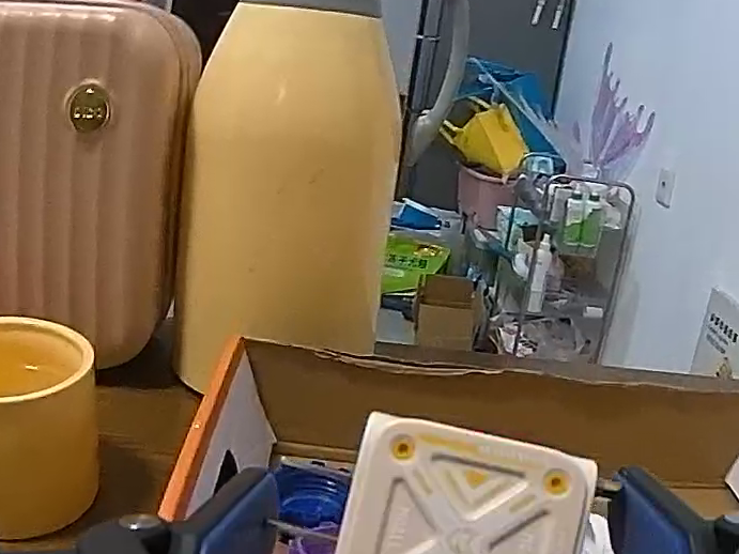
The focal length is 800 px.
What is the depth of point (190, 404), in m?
0.477
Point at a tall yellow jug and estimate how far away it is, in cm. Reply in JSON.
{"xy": [290, 173], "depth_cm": 45.3}
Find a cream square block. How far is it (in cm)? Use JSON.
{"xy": [466, 542], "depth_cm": 12.7}
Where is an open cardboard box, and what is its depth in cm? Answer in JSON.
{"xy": [504, 403], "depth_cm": 44.5}
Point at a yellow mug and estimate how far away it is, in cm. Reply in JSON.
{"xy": [1, 430], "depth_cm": 30.1}
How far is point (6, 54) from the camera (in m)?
0.399
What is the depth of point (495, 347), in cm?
231.8
